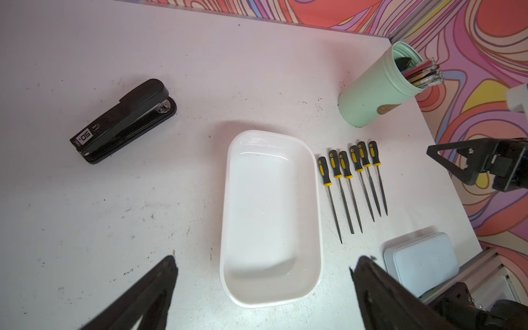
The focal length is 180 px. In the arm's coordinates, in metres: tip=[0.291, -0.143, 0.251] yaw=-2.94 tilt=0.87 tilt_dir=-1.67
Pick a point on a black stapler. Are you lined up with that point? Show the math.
Black stapler: pixel (145, 107)
Where the gripper would land if it went straight down: (223, 246)
Offset right in the picture: about -0.132 m
Offset up in the picture: about 0.189 m
Picture right, in the arm's axes = (cos(yaw), sin(yaw)) = (cos(-2.94), sin(-2.94)) = (-0.980, -0.200)
Picture up, in the arm's axes = (-sin(yaw), cos(yaw)) = (0.200, -0.980)
Move = offset right * picture right + offset up * picture up = -0.132 * (-0.980, -0.200) + 0.189 * (0.200, -0.980) = (0.167, -0.159) m
Target = tip + move = (0.291, -0.143) + (0.167, -0.159) = (0.458, -0.302) m
Length of the move = sqrt(0.167^2 + (-0.159)^2) = 0.231 m
Lined up (within 0.02 m)? 0.231 >= 0.02, so no
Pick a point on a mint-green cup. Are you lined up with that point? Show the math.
Mint-green cup: pixel (382, 88)
Where the gripper would land if it went straight down: (223, 246)
Offset right in the picture: about 0.302 m
Offset up in the picture: about 0.282 m
Picture right, in the arm's axes = (cos(yaw), sin(yaw)) = (cos(-2.94), sin(-2.94)) = (-0.980, -0.200)
Picture up, in the arm's axes = (-sin(yaw), cos(yaw)) = (0.200, -0.980)
Move = offset right * picture right + offset up * picture up = 0.302 * (-0.980, -0.200) + 0.282 * (0.200, -0.980) = (-0.240, -0.337) m
Target = tip + move = (0.291, -0.143) + (-0.240, -0.337) = (0.051, -0.480) m
Length of the move = sqrt((-0.240)^2 + (-0.337)^2) = 0.414 m
Lined up (within 0.02 m)? 0.414 >= 0.02, so no
